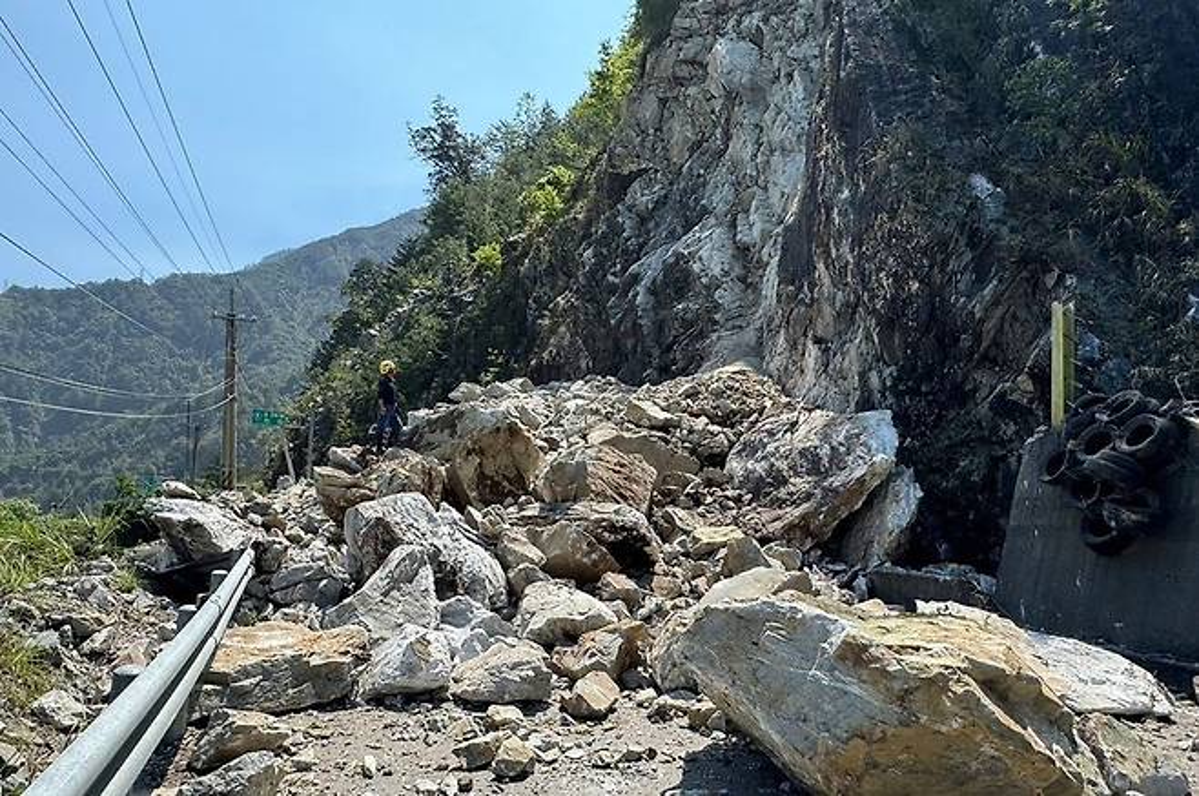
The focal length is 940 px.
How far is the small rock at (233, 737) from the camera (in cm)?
357.4
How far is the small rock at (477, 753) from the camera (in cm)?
358.4
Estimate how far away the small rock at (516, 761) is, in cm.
346.3
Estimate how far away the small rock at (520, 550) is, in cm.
641.0
